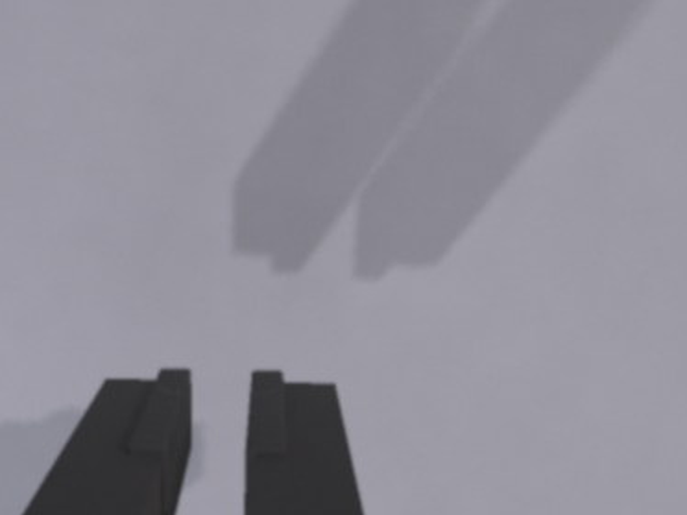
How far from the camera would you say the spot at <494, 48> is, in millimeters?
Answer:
134 millimeters
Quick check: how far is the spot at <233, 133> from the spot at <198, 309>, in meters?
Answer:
0.033 meters
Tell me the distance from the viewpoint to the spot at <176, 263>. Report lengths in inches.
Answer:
5.4 inches
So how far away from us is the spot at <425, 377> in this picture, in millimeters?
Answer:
145 millimeters
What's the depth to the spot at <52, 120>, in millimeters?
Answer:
132 millimeters
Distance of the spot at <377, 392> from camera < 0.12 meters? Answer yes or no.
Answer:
no
